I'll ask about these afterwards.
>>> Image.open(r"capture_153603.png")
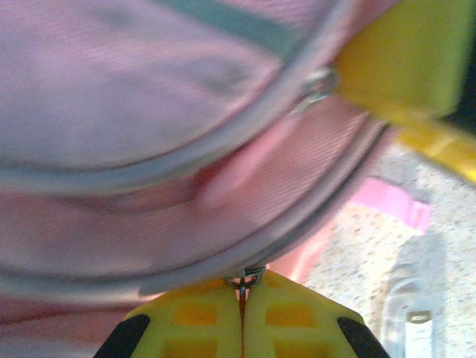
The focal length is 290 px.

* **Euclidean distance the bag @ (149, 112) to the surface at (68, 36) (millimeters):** 30
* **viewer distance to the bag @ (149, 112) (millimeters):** 69
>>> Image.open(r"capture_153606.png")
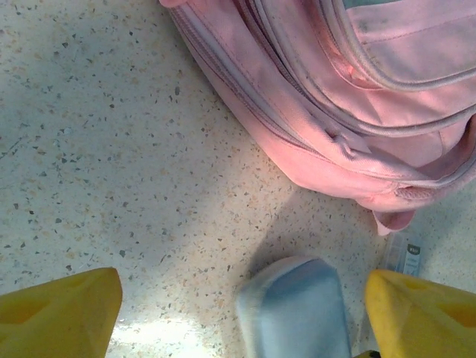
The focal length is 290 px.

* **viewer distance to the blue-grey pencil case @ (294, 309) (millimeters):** 182
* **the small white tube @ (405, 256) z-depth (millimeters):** 309
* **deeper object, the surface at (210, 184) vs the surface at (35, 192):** surface at (210, 184)
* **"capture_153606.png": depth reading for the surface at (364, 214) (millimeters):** 275
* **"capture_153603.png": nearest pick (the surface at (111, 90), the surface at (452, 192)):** surface at (111, 90)
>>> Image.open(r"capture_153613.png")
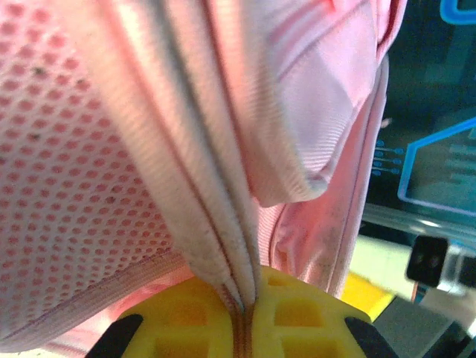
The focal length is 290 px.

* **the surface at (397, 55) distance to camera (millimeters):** 447
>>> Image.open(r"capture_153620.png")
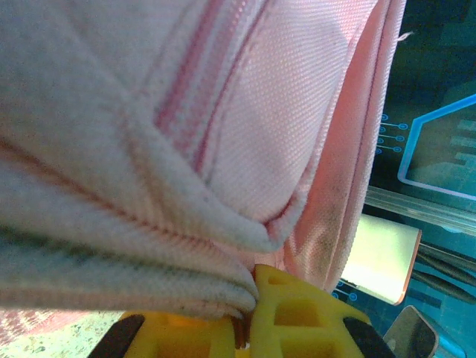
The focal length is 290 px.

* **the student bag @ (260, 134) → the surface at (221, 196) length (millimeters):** 22
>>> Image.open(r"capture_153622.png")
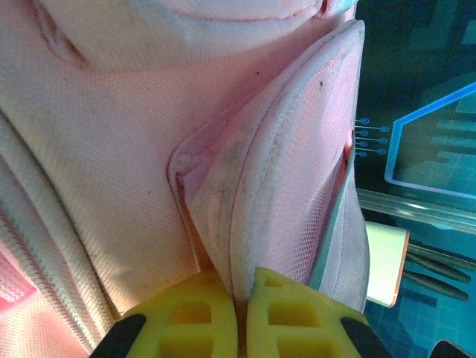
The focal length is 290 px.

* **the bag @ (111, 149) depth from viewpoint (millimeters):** 67
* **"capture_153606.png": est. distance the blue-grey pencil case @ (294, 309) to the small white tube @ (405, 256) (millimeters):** 193
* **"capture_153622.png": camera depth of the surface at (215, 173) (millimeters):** 76
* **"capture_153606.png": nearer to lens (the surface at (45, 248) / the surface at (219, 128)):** surface at (45, 248)
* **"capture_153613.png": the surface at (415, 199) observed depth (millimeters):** 723
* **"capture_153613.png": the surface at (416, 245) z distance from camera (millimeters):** 249
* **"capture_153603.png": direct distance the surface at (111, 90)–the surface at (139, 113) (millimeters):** 10
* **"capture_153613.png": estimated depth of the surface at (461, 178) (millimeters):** 600
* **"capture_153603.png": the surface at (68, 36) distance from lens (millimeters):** 74
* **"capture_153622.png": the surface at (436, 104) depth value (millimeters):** 495
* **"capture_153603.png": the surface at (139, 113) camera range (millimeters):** 69
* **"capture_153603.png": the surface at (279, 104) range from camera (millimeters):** 78
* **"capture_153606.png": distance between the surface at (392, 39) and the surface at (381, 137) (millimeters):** 56
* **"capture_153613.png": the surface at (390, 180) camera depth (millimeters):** 706
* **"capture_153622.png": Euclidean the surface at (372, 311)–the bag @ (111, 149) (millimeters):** 757
